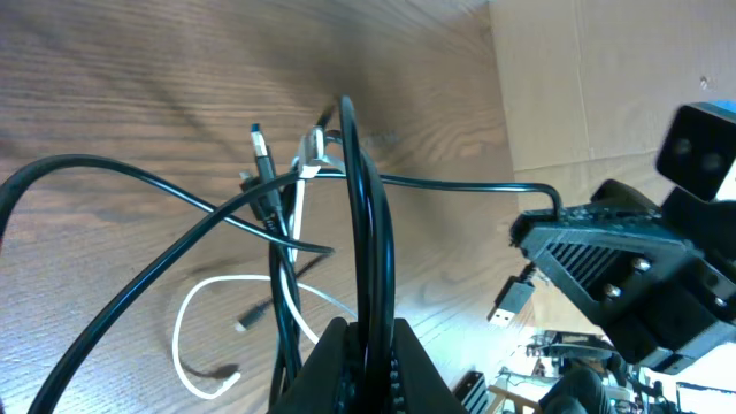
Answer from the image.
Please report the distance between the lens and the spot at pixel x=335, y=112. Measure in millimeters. Its depth is about 456mm.
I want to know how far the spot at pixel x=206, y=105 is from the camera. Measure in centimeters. Close to 33.2cm.
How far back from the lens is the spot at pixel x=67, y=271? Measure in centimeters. 24.9cm, roughly.
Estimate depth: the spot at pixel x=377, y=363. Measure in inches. Depth: 3.2in.
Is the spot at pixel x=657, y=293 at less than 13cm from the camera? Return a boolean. false
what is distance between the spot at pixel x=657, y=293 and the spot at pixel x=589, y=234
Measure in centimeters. Roughly 6.0cm in a straight line.
